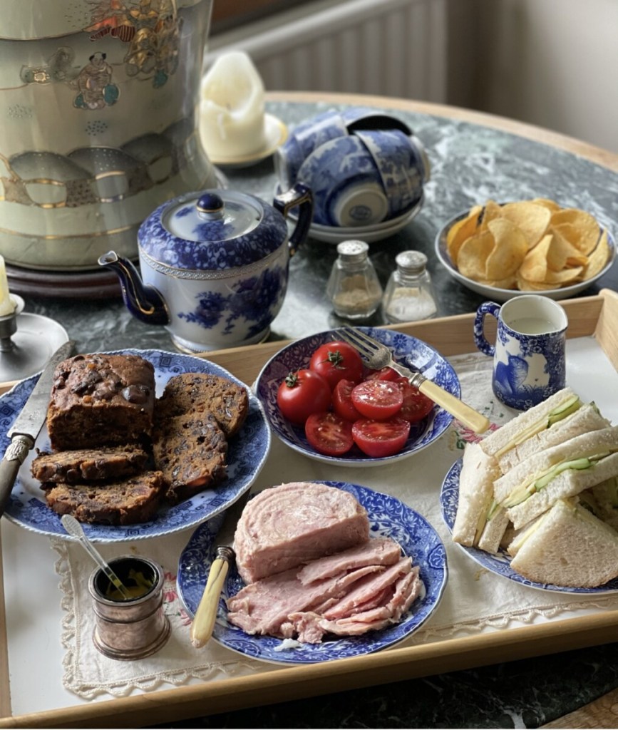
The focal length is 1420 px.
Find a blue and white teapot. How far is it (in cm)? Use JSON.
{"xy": [214, 266], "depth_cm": 122.2}
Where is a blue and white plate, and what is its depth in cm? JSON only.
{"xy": [338, 647], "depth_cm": 99.6}
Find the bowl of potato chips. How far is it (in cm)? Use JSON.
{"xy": [524, 249], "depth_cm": 135.3}
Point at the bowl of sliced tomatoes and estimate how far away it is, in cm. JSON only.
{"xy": [353, 398], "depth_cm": 118.5}
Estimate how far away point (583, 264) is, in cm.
135.8
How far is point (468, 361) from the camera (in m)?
1.272
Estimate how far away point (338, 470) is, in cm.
116.4
